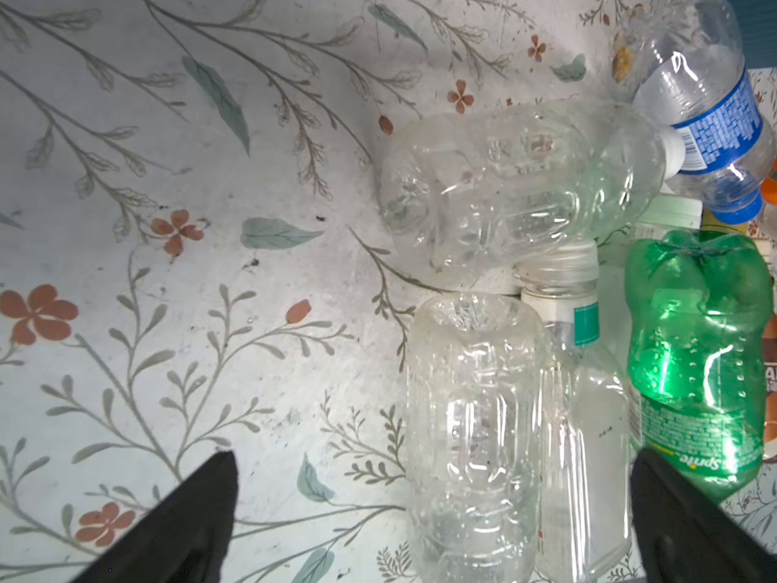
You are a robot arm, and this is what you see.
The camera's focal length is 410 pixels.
<question>Sideways, where's the green bottle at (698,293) compared to the fingertips? I need it in centimetres. No need to be exact.</question>
<answer>12 cm to the right</answer>
<question>Ignoring left-right and up-down, how far ahead of the fingers along the gripper's pointing direction is the green bottle? I need it in centimetres. No need to be exact.</question>
<answer>~9 cm</answer>
<question>gap between jaw tips and the blue label at (723,132)? I need it in centimetres. No need to be exact.</question>
<answer>~23 cm</answer>
